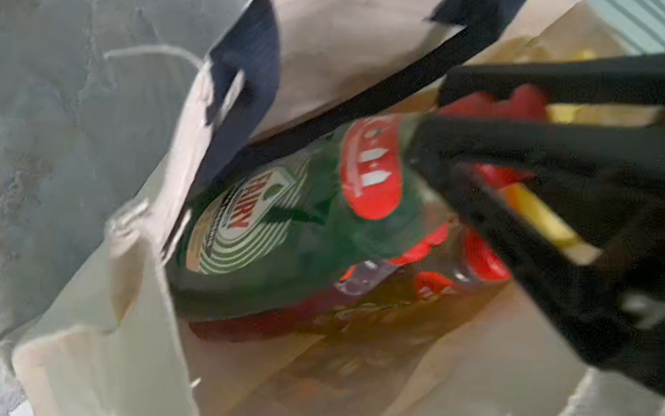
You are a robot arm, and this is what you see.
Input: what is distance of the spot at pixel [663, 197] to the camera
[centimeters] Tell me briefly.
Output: The spot at pixel [663, 197] sits 13.3 cm from the camera.
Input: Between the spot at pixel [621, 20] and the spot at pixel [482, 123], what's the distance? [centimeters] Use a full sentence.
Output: A string stretched from the spot at pixel [621, 20] to the spot at pixel [482, 123] would measure 50.7 cm.
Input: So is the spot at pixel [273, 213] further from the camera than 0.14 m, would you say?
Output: Yes
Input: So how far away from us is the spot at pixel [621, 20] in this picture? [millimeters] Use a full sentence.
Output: Looking through the camera, the spot at pixel [621, 20] is about 571 mm away.
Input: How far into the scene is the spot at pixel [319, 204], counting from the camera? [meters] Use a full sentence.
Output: From where the picture was taken, the spot at pixel [319, 204] is about 0.196 m away.
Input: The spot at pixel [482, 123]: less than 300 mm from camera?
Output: Yes
